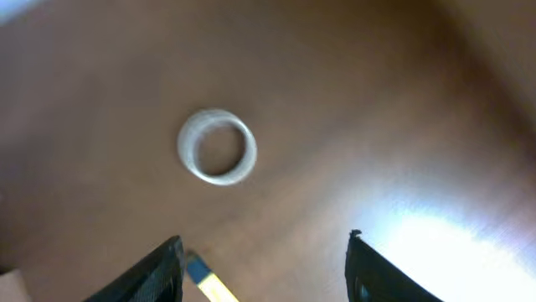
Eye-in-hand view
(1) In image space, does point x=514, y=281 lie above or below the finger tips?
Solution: Point x=514, y=281 appears below the finger tips in the photo.
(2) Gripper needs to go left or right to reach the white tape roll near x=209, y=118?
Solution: With respect to the fingers, the white tape roll near x=209, y=118 is located on the left.
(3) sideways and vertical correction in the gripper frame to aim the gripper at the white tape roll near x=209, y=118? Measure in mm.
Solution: To line the gripper up with the white tape roll near x=209, y=118 in its own frame, it should move 80mm left and 47mm down.
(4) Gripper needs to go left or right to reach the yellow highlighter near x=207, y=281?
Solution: With respect to the fingers, the yellow highlighter near x=207, y=281 is located on the left.
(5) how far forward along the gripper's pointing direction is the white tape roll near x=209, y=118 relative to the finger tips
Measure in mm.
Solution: Depth-wise, along the approach, the white tape roll near x=209, y=118 lies in front of the fingers by 291mm.
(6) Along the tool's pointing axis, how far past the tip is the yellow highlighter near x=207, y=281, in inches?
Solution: Looking down the gripper's axis, the fingertips are behind the yellow highlighter near x=207, y=281 by 7.1in.
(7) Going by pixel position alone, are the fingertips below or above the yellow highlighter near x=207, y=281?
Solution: In the picture, the fingertips are above the yellow highlighter near x=207, y=281.
